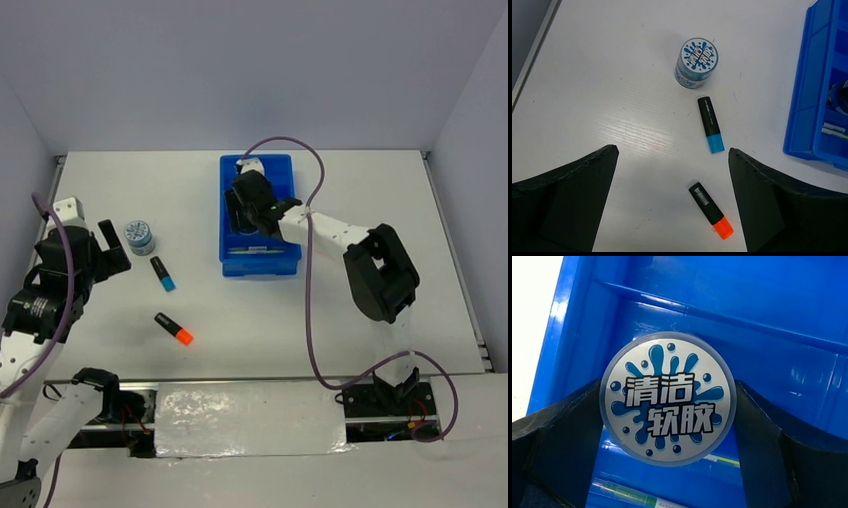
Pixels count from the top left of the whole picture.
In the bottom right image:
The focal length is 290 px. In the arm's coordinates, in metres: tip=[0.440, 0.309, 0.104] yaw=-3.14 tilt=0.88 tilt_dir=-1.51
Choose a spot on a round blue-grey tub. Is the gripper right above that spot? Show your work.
Round blue-grey tub: pixel (667, 398)
Spot straight below the gripper: (668, 386)
Gap right in the image ≈ 0.001 m
Gap up in the image ≈ -0.003 m
Image right, in the arm's axes = (cos(yaw), sin(yaw)) = (cos(-3.14), sin(-3.14)) = (-1.000, -0.002)
Image up, in the arm's axes = (-sin(yaw), cos(yaw)) = (0.002, -1.000)
Move = gap right × image right + gap up × image up = 0.001 × (-1.000, -0.002) + (-0.003) × (0.002, -1.000) = (-0.001, 0.003) m
Target = tip + move = (0.440, 0.309) + (-0.001, 0.003) = (0.439, 0.312) m
Length of the move = √((-0.001)² + 0.003²) = 0.003 m
Lined up (within 0.02 m)? 0.003 < 0.02, so yes
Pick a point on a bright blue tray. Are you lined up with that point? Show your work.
Bright blue tray: pixel (744, 273)
Spot straight below the gripper: (668, 386)
Gap right in the image ≈ 0.051 m
Gap up in the image ≈ 0.080 m
Image right, in the arm's axes = (cos(yaw), sin(yaw)) = (cos(-3.14), sin(-3.14)) = (-1.000, -0.002)
Image up, in the arm's axes = (-sin(yaw), cos(yaw)) = (0.002, -1.000)
Move = gap right × image right + gap up × image up = 0.051 × (-1.000, -0.002) + 0.080 × (0.002, -1.000) = (-0.051, -0.080) m
Target = tip + move = (0.440, 0.309) + (-0.051, -0.080) = (0.389, 0.229) m
Length of the move = √((-0.051)² + (-0.080)²) = 0.095 m
Lined up (within 0.02 m)? 0.095 ≥ 0.02, so no
